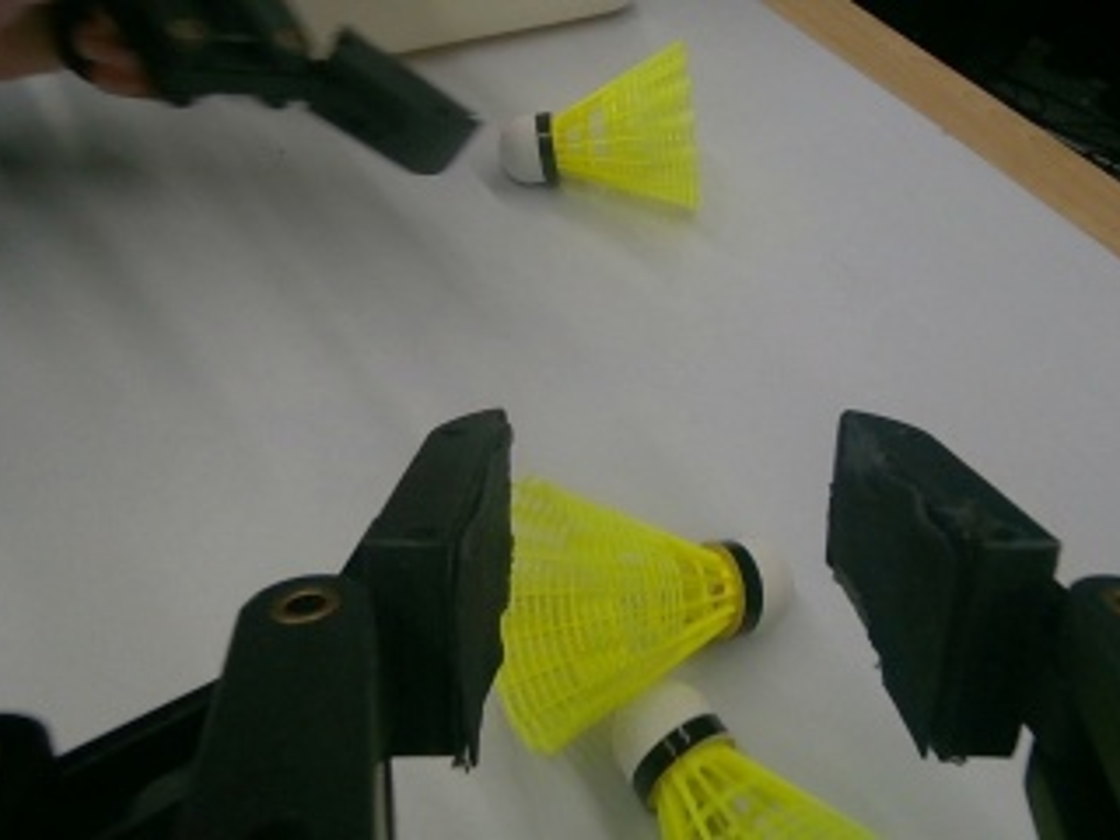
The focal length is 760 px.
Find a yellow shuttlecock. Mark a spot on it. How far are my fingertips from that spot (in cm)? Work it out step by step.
Where the fingertips would meet: pixel (667, 464), depth ≈ 11.2 cm
Yellow shuttlecock: pixel (617, 145), depth ≈ 30.6 cm
Forward = object depth - fingertip depth = 30.6 - 11.2 = 19.4 cm
Right of the fingertips ≈ -0.5 cm
Down from the fingertips ≈ -11.7 cm
Straight-line distance = √(forward² + right² + down²) = √(19.4² + (-0.5)² + (-11.7)²) = 22.7 cm
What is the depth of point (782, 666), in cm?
21.5
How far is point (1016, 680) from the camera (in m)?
0.07
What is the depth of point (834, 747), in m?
0.20
